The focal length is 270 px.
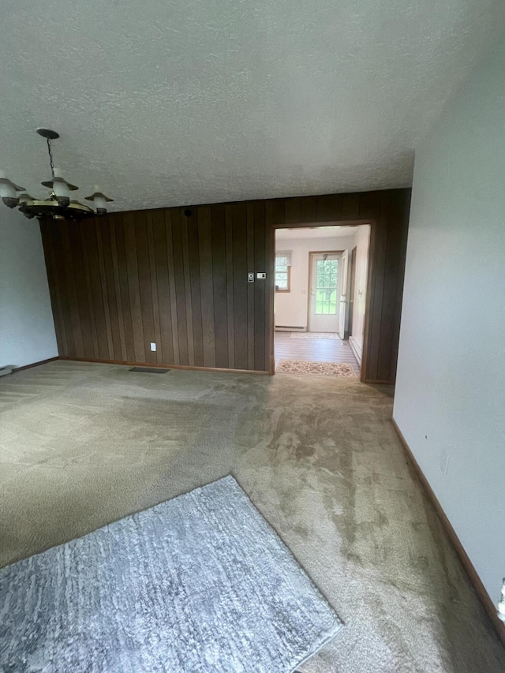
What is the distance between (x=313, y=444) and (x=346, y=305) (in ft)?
14.4

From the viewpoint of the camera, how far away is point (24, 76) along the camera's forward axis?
4.51 ft

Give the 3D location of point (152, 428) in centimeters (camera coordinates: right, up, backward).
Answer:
(-92, -86, -246)

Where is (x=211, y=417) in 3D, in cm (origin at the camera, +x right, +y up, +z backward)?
(-40, -81, -265)

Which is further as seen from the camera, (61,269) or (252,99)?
(61,269)

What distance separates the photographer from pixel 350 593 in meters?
1.12

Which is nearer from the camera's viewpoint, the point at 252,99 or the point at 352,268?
the point at 252,99

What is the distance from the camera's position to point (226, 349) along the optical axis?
13.1 ft

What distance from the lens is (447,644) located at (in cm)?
97

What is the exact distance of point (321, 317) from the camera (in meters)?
7.00

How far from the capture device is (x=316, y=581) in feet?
3.84

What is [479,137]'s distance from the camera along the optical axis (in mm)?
1243

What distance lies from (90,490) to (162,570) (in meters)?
0.82

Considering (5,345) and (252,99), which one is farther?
(5,345)

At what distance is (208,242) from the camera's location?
3.76 meters

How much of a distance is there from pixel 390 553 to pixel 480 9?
93.0 inches

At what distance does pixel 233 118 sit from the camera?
1.75m

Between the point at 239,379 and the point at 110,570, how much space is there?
102 inches

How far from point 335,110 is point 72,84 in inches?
59.9

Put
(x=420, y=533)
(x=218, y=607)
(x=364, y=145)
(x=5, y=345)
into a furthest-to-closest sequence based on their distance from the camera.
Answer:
(x=5, y=345), (x=364, y=145), (x=420, y=533), (x=218, y=607)

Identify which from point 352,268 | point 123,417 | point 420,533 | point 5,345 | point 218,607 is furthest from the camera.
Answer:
point 352,268

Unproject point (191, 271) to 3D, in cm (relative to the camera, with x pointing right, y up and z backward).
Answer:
(-90, 96, -390)

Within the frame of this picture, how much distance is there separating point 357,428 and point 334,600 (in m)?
1.49
